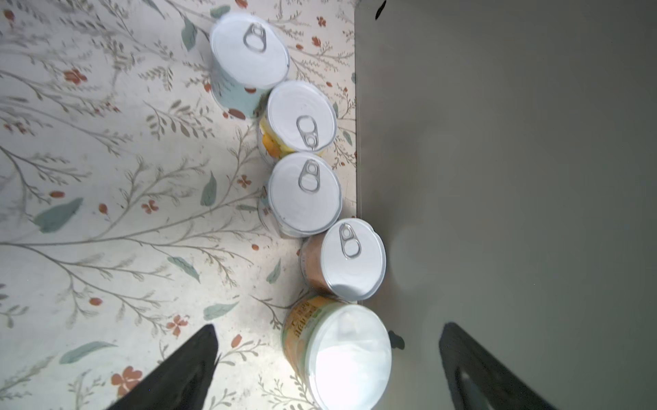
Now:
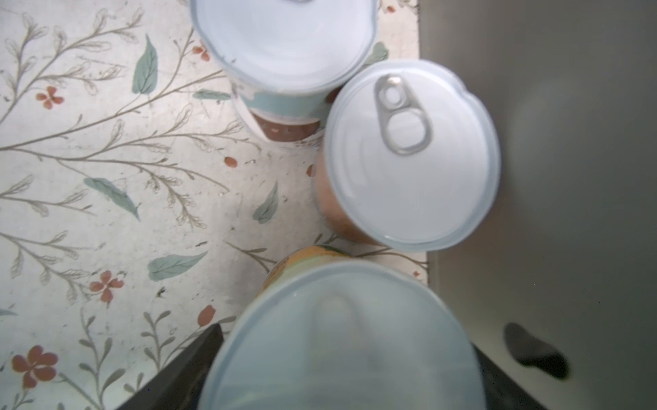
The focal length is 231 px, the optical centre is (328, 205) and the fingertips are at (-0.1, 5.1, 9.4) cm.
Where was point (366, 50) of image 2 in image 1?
[337, 212]
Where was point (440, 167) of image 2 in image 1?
[363, 263]
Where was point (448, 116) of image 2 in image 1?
[367, 242]
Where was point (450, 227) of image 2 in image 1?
[366, 289]
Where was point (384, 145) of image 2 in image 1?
[342, 253]
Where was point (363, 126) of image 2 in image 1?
[334, 245]
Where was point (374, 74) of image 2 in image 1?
[339, 222]
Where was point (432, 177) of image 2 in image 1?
[360, 268]
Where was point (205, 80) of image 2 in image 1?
[243, 199]
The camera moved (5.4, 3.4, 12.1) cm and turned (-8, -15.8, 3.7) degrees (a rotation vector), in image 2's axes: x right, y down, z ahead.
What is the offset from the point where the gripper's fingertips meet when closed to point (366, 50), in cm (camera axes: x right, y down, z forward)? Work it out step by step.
In image 1: (337, 212)
Lens distortion: small
Corrected for the turn = (337, 212) rotated by (8, 15.8, -3.7) degrees = (403, 176)
Parallax in y = 176 − 50 = 126 px
Pixels from centre = 176 − 205 = -29 px
Depth = (focal length × move down − pixels from centre × move ahead) ÷ parallax = (231 × 3.4 − (-29) × 12.1) ÷ 126 = (785.4 − (-350.9)) ÷ 126 = 1136.3 ÷ 126 = 9.0 cm
Right of the camera ≈ 1.5 cm
Down from the camera ≈ -5.7 cm
From the fingertips = (right, down, depth) − fingertips = (1.5, -5.7, 9.0) − (-0.1, 5.1, 9.4) = (1.6, -10.8, -0.4) cm
Between the fingers? no
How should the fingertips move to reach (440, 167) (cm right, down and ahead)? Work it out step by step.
In image 1: (363, 263)
Lens distortion: small, but non-square pixels can throw off triangulation
Depth by eye ≈ 9.5 cm
Right of the camera = (x − centre x) × depth ÷ focal length = (440 − 328) × 9.5 ÷ 231 = 4.6 cm
Down from the camera = (y − centre y) × depth ÷ focal length = (167 − 205) × 9.5 ÷ 231 = -1.6 cm
From the fingertips = (right, down, depth) − fingertips = (4.6, -1.6, 9.5) − (-0.1, 5.1, 9.4) = (4.7, -6.7, 0.1) cm
Between the fingers? no
